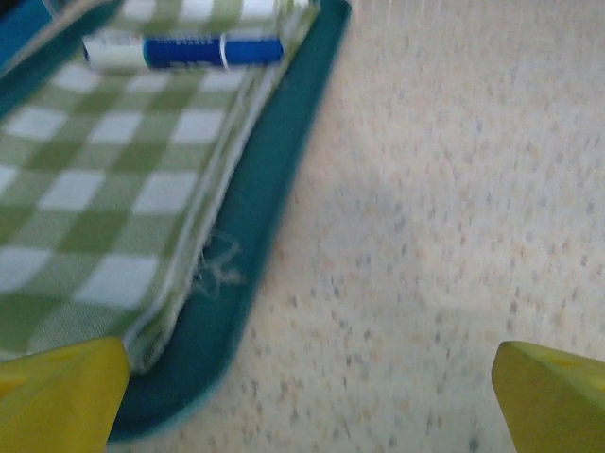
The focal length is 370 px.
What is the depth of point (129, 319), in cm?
12.7
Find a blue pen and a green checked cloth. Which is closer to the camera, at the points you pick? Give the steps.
Blue pen: pixel (108, 52), depth ≈ 23.7 cm
Green checked cloth: pixel (118, 164), depth ≈ 18.7 cm
Comparison: 18.7 < 23.7
Answer: green checked cloth
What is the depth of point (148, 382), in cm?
11.9
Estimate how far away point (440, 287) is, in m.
0.139
